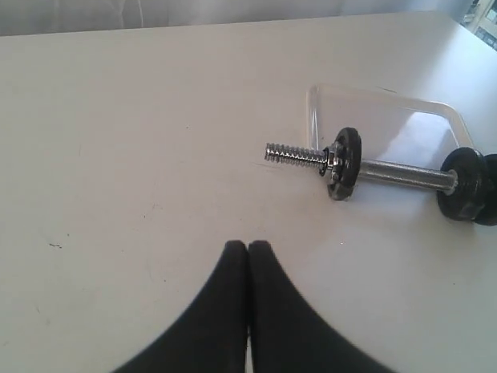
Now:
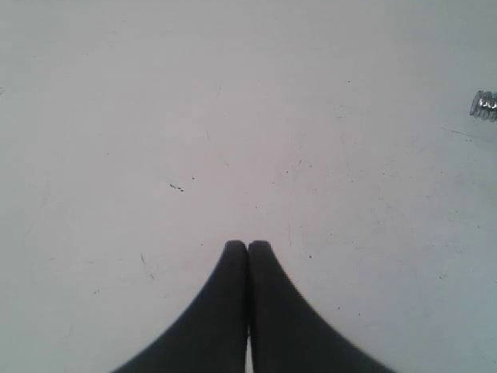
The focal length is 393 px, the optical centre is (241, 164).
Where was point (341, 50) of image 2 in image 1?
[180, 95]
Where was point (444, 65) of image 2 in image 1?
[255, 105]
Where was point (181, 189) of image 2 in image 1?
[60, 246]
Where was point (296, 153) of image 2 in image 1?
[150, 199]
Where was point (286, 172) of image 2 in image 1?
[143, 216]
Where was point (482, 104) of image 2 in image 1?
[269, 152]
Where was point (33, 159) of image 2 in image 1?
out of view
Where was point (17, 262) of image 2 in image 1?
out of view
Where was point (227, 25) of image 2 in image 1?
[78, 72]
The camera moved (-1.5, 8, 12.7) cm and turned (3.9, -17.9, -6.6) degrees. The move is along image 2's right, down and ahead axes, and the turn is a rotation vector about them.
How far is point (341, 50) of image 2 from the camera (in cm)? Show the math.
Same point in image 1: (180, 95)
Lens distortion: small
With the camera's turn undone = (180, 95) rotated by (-3.9, 17.9, 6.6) degrees = (310, 123)
Shift in y = 123 - 50 = 73 px
Pixels from centre = 123 - 164 = -41 px
Depth = (focal length * move down - pixels from centre * move ahead) / shift = (393 * 8 - (-41) * 12.7) / 73 = (3144 - (-520.7)) / 73 = 3664.7 / 73 = 50.2 cm
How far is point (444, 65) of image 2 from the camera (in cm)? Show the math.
Same point in image 1: (255, 105)
Lens distortion: small
With the camera's turn undone = (255, 105) rotated by (-3.9, 17.9, 6.6) degrees = (388, 139)
Shift in y = 139 - 65 = 74 px
Pixels from centre = 139 - 164 = -25 px
Depth = (focal length * move down - pixels from centre * move ahead) / shift = (393 * 8 - (-25) * 12.7) / 74 = (3144 - (-317.5)) / 74 = 3461.5 / 74 = 46.8 cm
